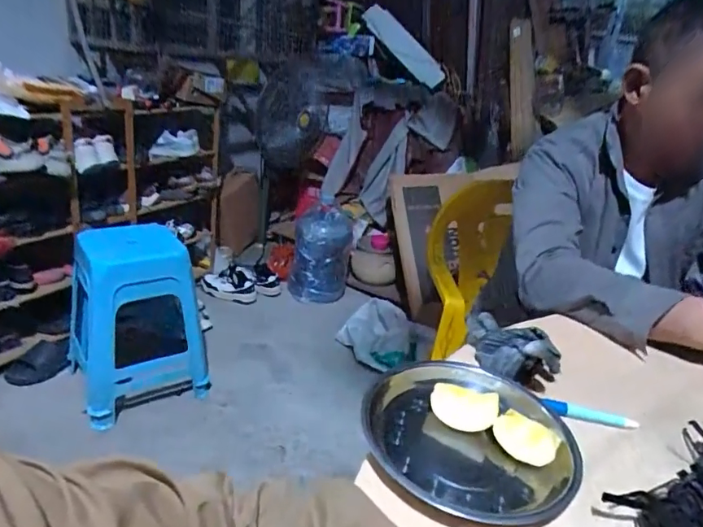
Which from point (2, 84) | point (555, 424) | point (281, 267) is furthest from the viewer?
point (281, 267)

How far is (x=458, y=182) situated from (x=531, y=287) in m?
1.719

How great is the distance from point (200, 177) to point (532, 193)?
1.751m

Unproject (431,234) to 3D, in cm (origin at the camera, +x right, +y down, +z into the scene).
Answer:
(24.1, -8.7, 143.6)

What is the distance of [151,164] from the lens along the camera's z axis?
2.149 metres

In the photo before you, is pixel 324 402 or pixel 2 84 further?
pixel 324 402

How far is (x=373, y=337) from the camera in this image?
2.096m

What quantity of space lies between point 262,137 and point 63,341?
1561 mm

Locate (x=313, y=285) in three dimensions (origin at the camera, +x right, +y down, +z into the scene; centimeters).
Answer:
(-19.1, 10.9, 241.8)

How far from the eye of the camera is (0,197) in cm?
150.9

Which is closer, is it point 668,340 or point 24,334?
point 668,340

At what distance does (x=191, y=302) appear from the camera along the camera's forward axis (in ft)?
5.123

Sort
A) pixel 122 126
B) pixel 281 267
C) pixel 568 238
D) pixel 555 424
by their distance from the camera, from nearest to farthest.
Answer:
pixel 555 424 → pixel 568 238 → pixel 122 126 → pixel 281 267

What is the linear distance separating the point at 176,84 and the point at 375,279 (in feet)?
4.686

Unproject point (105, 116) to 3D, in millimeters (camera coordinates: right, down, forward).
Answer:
(-886, -528, 1720)

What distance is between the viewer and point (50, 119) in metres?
1.525

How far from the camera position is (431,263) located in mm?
1441

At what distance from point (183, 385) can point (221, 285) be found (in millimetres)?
791

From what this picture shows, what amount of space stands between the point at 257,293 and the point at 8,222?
43.85 inches

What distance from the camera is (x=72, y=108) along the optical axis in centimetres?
169.6

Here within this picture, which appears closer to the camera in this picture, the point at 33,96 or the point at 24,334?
the point at 33,96

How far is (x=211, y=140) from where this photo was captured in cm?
244.8

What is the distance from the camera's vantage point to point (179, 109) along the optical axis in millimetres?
1992
